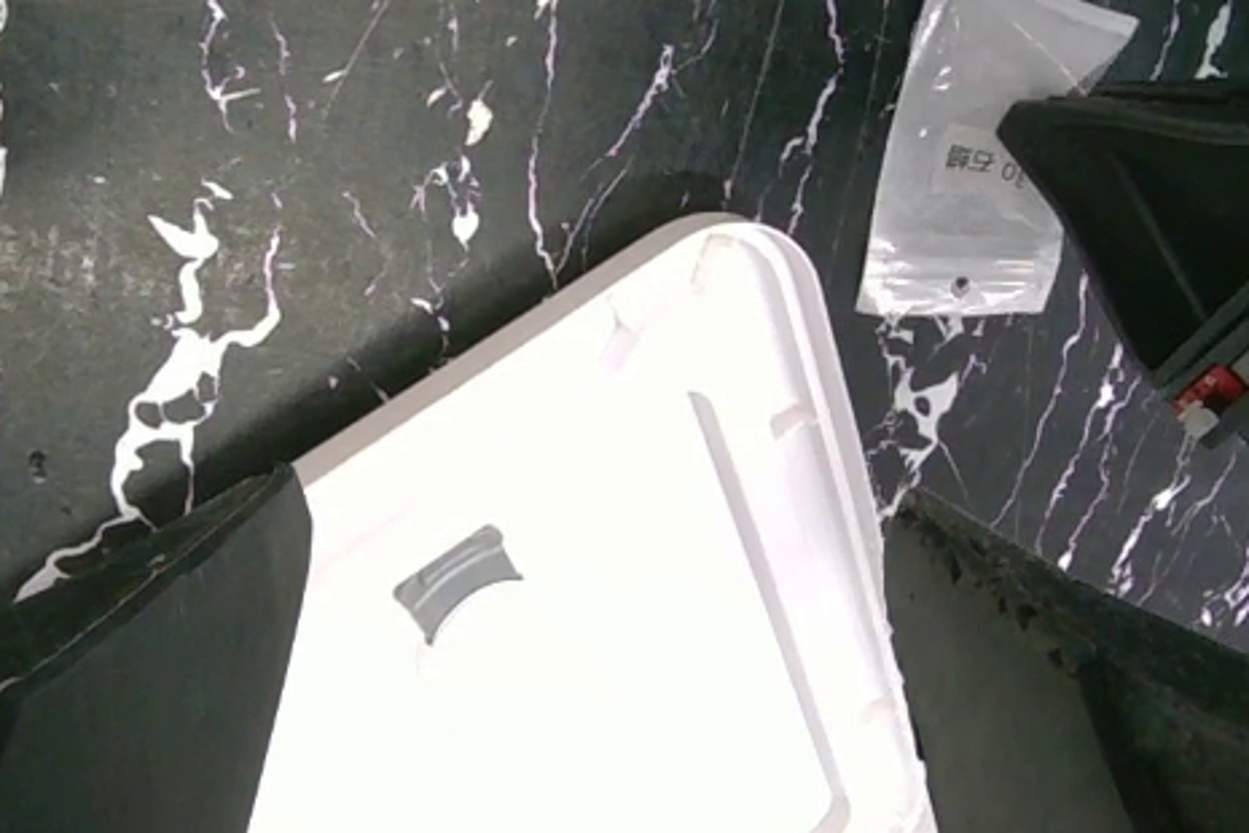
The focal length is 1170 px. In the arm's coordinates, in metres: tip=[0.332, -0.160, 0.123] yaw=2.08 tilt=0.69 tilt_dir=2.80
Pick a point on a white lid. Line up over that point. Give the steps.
White lid: at (589, 799)
Spot straight below the gripper: (308, 248)
Gap right in the picture ≈ 0.063 m
Gap up in the picture ≈ -0.181 m
Picture right, in the arm's axes = (cos(yaw), sin(yaw)) = (cos(2.08), sin(2.08)) = (-0.487, 0.873)
Picture up, in the arm's axes = (-sin(yaw), cos(yaw)) = (-0.873, -0.487)
Move = gap right * picture right + gap up * picture up = 0.063 * (-0.487, 0.873) + (-0.181) * (-0.873, -0.487) = (0.127, 0.143) m
Goal = tip + move = (0.332, -0.160) + (0.127, 0.143) = (0.459, -0.017) m
Length of the move = sqrt(0.127^2 + 0.143^2) = 0.191 m
Lined up to begin with (within 0.02 m)? 0.191 >= 0.02, so no
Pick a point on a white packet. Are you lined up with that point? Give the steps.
White packet: at (962, 261)
Spot straight below the gripper: (308, 248)
Gap right in the picture ≈ 0.190 m
Gap up in the picture ≈ -0.040 m
Picture right, in the arm's axes = (cos(yaw), sin(yaw)) = (cos(2.08), sin(2.08)) = (-0.487, 0.873)
Picture up, in the arm's axes = (-sin(yaw), cos(yaw)) = (-0.873, -0.487)
Move = gap right * picture right + gap up * picture up = 0.190 * (-0.487, 0.873) + (-0.040) * (-0.873, -0.487) = (-0.058, 0.185) m
Goal = tip + move = (0.332, -0.160) + (-0.058, 0.185) = (0.274, 0.025) m
Length of the move = sqrt((-0.058)^2 + 0.185^2) = 0.194 m
Lined up (within 0.02 m)? 0.194 >= 0.02, so no
